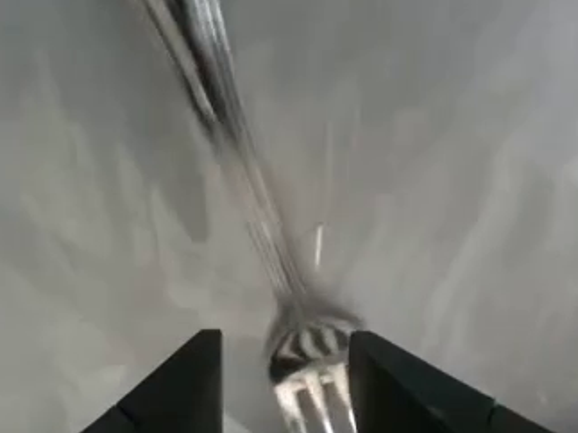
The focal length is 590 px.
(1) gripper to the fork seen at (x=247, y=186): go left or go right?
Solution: I'd say left.
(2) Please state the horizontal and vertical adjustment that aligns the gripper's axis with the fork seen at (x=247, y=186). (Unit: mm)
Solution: Move 10 mm left and 30 mm up.
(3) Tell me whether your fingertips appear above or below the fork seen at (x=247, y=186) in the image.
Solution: The fingertips appear below the fork seen at (x=247, y=186) in the image.
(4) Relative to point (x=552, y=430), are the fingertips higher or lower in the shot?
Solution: The fingertips are higher in the shot.
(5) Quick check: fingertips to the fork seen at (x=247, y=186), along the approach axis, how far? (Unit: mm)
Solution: Roughly 11 mm.
